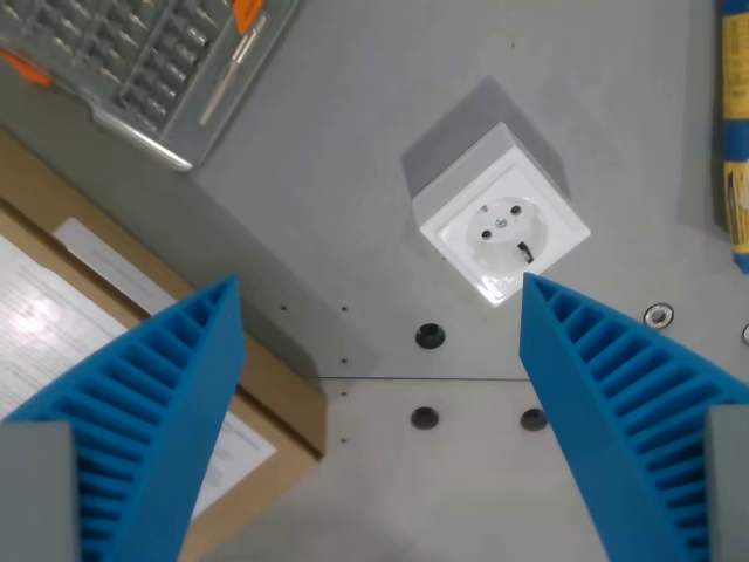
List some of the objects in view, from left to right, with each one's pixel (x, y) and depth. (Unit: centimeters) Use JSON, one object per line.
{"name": "cardboard box", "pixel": [53, 224], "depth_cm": 34.9}
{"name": "white power socket", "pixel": [494, 214], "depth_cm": 35.7}

